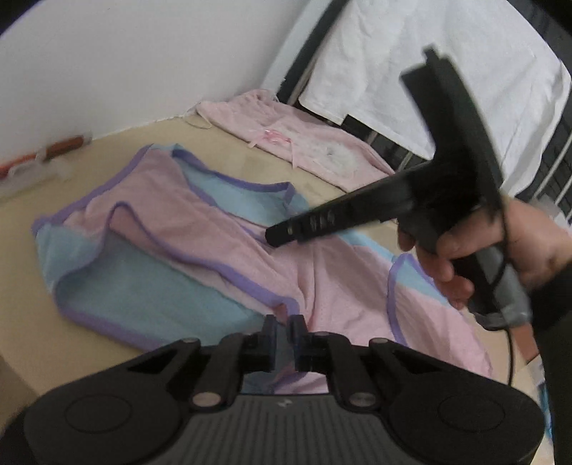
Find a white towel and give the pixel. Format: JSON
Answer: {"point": [381, 71]}
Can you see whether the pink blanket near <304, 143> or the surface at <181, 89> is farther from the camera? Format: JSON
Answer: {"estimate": "pink blanket near <304, 143>"}
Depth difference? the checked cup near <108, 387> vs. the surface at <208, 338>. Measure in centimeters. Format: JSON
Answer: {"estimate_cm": null}
